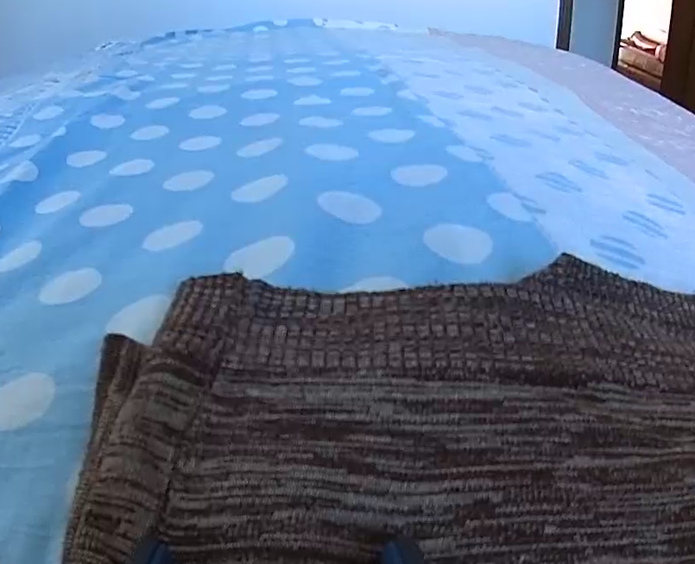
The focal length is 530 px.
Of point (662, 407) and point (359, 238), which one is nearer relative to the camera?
point (662, 407)

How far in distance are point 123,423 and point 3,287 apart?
5.60 inches

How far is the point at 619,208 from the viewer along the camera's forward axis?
11.47 inches

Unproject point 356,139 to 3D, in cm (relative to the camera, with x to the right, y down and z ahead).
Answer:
(0.8, -9.7, 34.7)

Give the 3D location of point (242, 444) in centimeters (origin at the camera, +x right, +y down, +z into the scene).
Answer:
(-2.8, 4.3, 13.4)

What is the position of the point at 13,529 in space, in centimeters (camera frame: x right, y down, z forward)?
(-9.5, 6.6, 11.6)

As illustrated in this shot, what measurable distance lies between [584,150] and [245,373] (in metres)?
0.346

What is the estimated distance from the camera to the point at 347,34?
867 mm

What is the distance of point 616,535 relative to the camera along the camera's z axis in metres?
0.114

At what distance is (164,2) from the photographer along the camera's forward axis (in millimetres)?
1702

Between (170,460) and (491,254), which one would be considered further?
(491,254)

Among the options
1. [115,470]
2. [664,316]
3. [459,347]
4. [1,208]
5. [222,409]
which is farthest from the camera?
[1,208]

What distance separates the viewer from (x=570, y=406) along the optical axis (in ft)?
0.489

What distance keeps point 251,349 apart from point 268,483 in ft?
0.158

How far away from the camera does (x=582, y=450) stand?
0.136 m

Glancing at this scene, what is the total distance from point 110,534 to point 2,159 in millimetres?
385

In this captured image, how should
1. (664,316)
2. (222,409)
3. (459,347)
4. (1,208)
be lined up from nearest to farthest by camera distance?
(222,409), (459,347), (664,316), (1,208)

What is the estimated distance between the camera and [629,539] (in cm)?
11.3

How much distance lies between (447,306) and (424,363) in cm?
2.6

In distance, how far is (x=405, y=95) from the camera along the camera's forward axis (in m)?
0.457

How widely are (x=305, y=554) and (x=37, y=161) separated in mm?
368

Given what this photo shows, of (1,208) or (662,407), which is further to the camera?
(1,208)

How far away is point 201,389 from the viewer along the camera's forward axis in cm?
14.4
